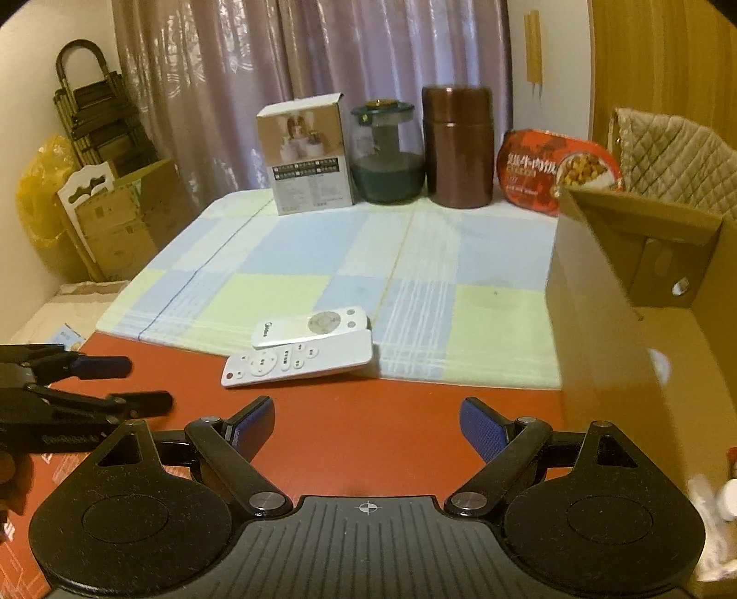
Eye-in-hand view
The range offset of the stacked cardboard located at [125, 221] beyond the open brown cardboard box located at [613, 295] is 792 mm.
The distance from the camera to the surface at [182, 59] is 1110 mm.
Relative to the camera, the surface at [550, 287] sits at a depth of 311 mm.
